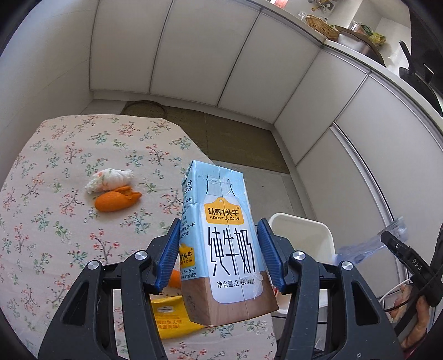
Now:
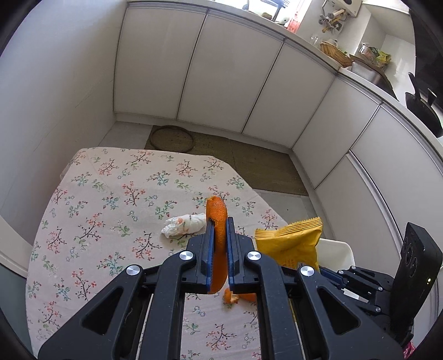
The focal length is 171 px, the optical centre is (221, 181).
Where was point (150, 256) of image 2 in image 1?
[72, 213]
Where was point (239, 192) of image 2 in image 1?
[182, 152]
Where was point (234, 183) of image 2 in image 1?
[179, 143]
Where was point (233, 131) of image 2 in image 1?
[208, 105]
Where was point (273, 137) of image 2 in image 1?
[252, 111]
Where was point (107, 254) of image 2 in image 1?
[40, 209]
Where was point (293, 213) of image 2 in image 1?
[269, 190]
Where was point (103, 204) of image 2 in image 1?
[47, 164]
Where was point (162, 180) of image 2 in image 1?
[101, 139]
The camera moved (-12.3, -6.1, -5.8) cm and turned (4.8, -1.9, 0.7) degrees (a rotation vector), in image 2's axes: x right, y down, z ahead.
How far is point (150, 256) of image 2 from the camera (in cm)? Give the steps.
Same point in image 1: (72, 213)
Lens distortion: too large to triangulate
Estimated depth ≈ 26.8 cm
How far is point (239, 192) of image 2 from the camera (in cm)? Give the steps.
Same point in image 1: (182, 152)
Lens distortion: small
Without the rotation = (182, 152) rotated by (-4.8, 1.9, -0.7) degrees = (188, 167)
Shift in x = 188 − 239 = -51 px
Pixels from centre = 188 − 221 = -33 px
Depth = (focal length × move right − pixels from centre × move ahead) / shift = (171 × (-12.3) − (-33) × (-5.8)) / (-51) = (-2103.3 − 191.4) / (-51) = -2294.7 / (-51) = 45.0 cm
